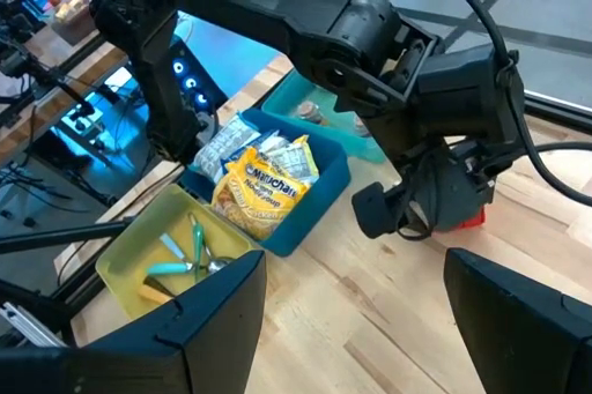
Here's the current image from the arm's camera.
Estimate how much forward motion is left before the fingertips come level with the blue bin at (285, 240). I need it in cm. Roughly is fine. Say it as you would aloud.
Thirty-eight centimetres.

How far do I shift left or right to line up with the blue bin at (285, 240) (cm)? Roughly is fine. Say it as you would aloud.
Seven centimetres left.

